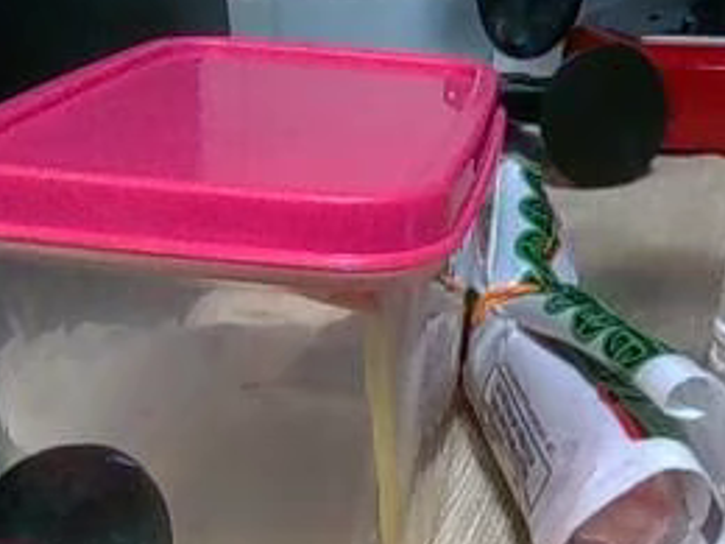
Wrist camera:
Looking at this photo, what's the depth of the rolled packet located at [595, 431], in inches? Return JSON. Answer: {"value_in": 6.2}
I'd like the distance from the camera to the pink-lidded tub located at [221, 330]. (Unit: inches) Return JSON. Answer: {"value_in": 5.2}
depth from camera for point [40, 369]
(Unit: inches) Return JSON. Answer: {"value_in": 5.6}
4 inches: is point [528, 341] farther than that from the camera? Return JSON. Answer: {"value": true}
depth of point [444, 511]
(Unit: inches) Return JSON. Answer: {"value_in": 7.2}
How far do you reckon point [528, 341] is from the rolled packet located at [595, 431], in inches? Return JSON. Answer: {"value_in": 1.3}
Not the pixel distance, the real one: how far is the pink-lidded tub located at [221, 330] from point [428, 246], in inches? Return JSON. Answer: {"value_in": 1.0}
